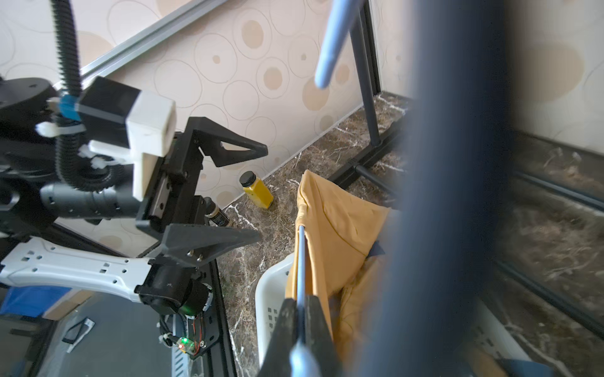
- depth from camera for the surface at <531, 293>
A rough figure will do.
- 0.29 m.
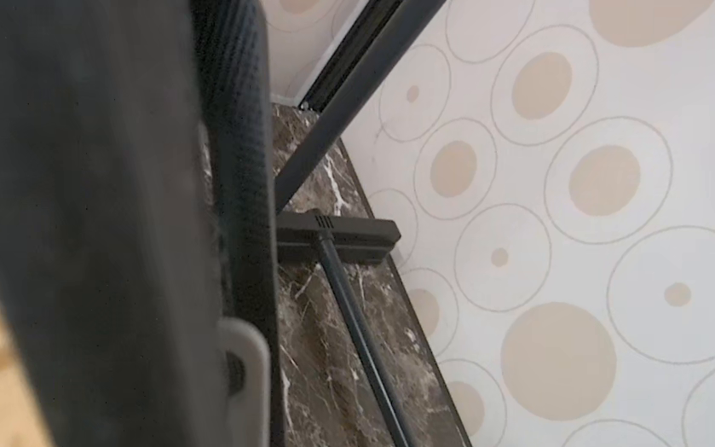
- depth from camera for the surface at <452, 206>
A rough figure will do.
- 0.70 m.
